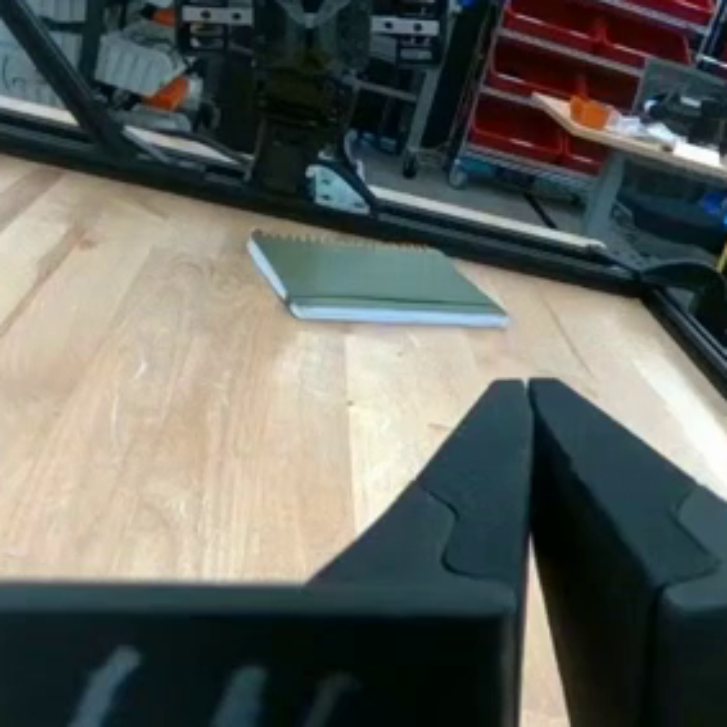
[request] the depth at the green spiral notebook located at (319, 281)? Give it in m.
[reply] That's 0.599 m.
